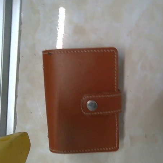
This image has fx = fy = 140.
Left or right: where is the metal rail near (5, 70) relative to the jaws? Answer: left
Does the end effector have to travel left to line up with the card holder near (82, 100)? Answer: Yes.
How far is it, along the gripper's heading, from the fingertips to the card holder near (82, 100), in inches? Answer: 1.7
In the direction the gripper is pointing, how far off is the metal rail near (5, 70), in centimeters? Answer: 8.1
